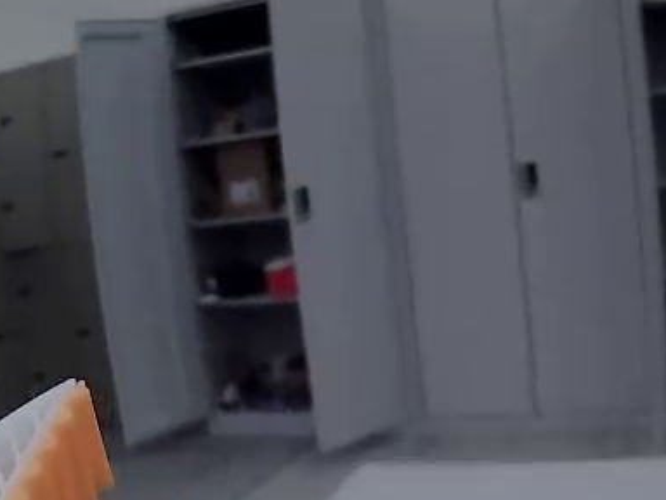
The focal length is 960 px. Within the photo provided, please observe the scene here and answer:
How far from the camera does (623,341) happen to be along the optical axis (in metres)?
3.485

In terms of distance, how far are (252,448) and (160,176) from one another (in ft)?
4.108

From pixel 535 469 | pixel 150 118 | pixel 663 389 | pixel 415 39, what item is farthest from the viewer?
pixel 150 118

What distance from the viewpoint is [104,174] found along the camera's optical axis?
3903 mm

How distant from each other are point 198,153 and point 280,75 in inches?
40.64

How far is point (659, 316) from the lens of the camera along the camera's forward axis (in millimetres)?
3332

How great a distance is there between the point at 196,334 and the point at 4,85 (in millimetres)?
1671

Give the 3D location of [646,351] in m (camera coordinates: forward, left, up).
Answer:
(3.421, -1.163, -0.382)

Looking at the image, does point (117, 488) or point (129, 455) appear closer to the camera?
point (117, 488)

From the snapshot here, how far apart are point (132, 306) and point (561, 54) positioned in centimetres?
206.1

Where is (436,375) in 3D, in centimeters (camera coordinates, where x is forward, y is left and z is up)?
(383.9, -41.4, -50.9)

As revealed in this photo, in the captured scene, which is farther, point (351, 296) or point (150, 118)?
point (150, 118)

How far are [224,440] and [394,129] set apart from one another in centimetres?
157.8

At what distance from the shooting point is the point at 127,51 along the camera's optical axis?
397.1 centimetres

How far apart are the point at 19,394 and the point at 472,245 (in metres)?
2.578

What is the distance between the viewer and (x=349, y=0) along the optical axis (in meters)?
3.664

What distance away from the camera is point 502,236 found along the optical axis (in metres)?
3.644

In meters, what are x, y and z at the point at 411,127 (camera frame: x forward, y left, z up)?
(3.756, -0.308, 0.483)

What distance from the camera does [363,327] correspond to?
12.207 ft

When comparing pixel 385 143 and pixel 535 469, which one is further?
pixel 385 143

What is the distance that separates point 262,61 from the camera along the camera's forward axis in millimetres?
4170

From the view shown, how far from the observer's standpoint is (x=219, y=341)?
4.470 metres

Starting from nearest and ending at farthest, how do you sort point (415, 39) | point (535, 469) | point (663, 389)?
1. point (535, 469)
2. point (663, 389)
3. point (415, 39)
